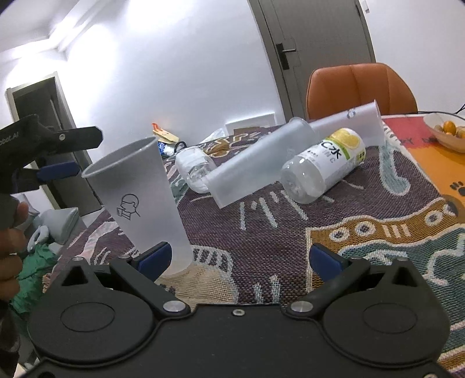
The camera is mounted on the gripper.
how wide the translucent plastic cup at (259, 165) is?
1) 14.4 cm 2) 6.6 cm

2

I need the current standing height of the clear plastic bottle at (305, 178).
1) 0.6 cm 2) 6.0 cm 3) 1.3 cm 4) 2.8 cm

2

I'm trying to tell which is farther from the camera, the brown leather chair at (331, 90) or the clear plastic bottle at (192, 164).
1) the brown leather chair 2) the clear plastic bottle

1

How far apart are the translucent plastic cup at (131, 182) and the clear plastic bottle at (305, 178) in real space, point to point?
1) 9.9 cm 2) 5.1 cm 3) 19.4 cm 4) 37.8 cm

3

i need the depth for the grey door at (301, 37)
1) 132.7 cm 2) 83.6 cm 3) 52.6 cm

1

